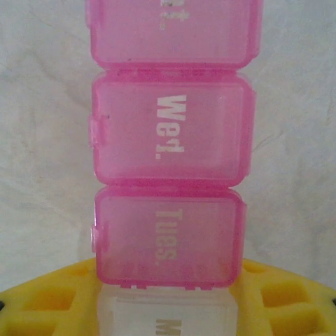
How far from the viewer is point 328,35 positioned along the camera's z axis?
12.3 centimetres

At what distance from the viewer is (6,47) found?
0.096m

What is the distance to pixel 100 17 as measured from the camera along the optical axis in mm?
62

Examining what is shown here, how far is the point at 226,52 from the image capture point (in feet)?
0.221

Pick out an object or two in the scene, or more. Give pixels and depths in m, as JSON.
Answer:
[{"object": "pink pill box", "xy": [171, 132], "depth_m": 0.069}]

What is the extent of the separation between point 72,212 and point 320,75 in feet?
0.414

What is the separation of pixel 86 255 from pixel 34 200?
0.119ft

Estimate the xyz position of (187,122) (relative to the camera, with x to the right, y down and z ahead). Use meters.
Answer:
(0.005, -0.011, 0.069)

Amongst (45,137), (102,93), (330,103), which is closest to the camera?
(102,93)

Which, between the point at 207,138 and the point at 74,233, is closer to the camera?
the point at 207,138

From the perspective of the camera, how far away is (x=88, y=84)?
0.106 meters

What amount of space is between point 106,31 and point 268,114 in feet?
0.289

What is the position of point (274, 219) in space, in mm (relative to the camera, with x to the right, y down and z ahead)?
(54, 27, 146)

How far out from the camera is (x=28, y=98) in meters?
0.103

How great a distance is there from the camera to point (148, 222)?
7.0 cm

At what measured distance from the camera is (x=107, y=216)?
0.228ft

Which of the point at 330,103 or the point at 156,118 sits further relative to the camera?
the point at 330,103
